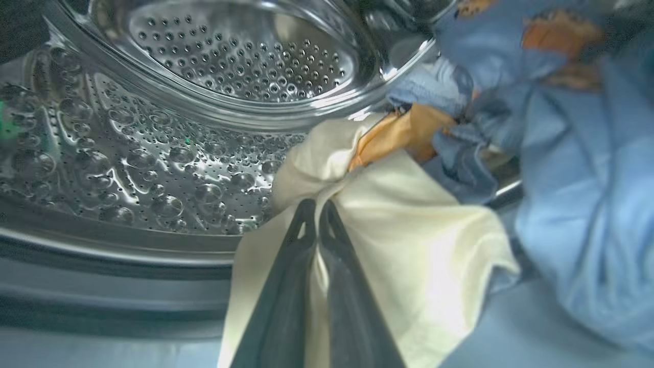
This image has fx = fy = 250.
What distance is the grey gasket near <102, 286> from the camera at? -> It's roughly 12.2cm from the lens.
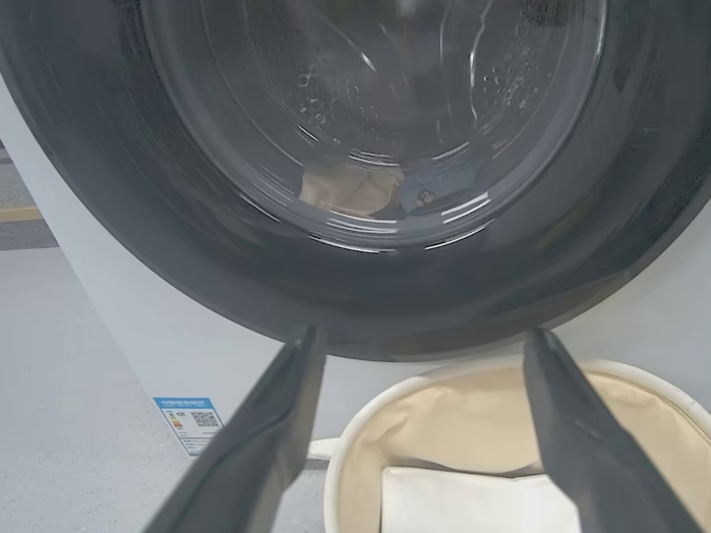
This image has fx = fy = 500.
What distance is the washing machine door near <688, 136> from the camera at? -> It's roughly 28.3cm from the lens.
